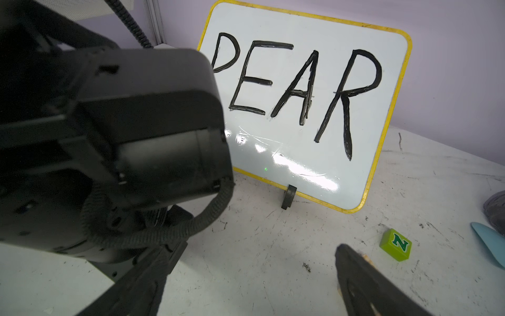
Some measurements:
Looking at the block located at x=395, y=244 and the whiteboard located at x=297, y=143, the one closer to the robot's fingers is the whiteboard.
